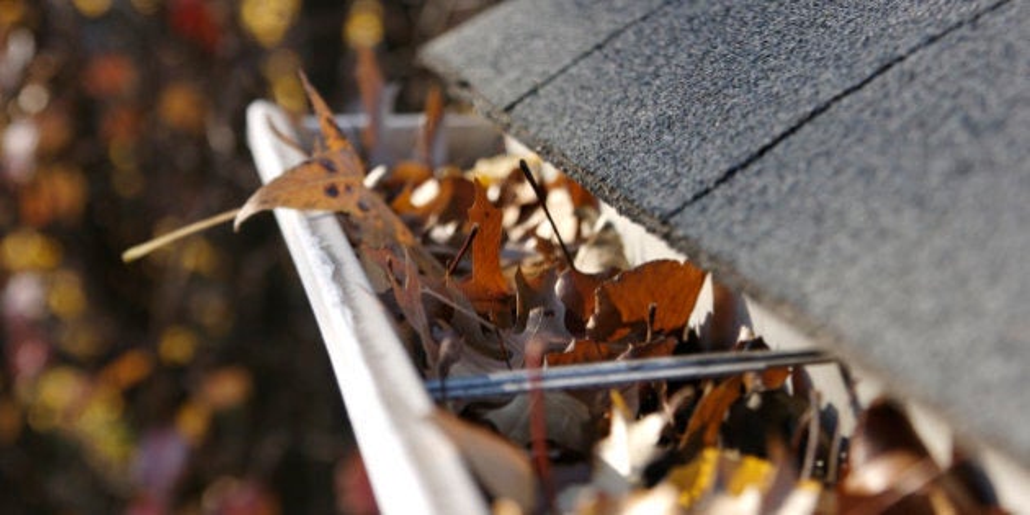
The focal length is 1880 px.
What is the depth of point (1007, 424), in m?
0.452
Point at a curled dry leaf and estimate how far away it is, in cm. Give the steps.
Location: (331, 197)
Endpoints: (267, 183), (412, 236)
Size in pixels = √((412 − 267)² + (236 − 183)²) = 154 px
Actual size ≈ 5.5 cm
Distance from the camera = focal length × actual size / size in pixels = 1880 × 5.5 / 154 = 67.1 cm
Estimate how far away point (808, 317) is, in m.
0.494
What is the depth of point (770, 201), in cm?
52.9
